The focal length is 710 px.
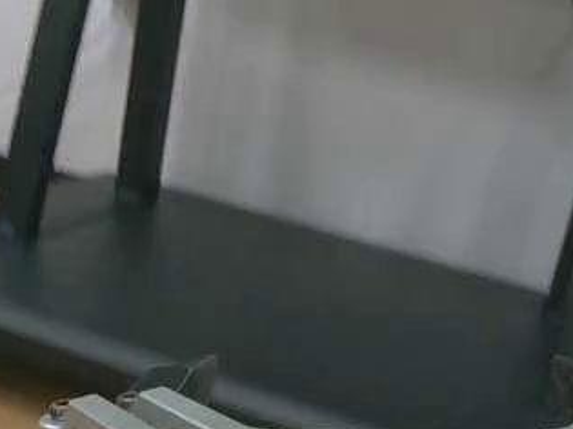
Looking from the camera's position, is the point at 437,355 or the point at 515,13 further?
the point at 515,13

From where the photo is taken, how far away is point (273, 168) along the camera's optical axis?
954mm

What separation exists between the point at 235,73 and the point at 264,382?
1.719 ft

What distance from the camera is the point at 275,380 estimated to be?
52.7 centimetres

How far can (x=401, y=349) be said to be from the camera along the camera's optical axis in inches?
24.02

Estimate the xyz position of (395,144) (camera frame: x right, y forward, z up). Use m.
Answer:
(0.140, 0.897, 0.089)

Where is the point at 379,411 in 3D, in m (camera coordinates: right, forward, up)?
(0.067, 0.508, -0.142)

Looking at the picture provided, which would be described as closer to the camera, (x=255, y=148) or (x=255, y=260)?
(x=255, y=260)

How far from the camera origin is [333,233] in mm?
895

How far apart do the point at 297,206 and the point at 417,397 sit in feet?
1.488

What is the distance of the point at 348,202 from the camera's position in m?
0.932

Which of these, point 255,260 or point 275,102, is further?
point 275,102

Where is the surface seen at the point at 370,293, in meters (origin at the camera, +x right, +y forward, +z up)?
(0.086, 0.724, -0.081)

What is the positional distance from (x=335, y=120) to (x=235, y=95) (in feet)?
0.457

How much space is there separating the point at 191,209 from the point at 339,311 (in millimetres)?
287

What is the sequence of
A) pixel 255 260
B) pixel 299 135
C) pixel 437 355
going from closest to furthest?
pixel 437 355 < pixel 255 260 < pixel 299 135

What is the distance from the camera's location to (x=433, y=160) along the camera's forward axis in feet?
2.907

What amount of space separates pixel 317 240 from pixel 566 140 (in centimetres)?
32.4

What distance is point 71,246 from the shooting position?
0.707 metres

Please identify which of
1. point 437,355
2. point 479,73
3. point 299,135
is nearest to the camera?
point 437,355

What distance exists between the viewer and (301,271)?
748 mm

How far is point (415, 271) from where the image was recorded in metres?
0.810

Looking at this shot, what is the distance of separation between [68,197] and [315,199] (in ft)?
1.004
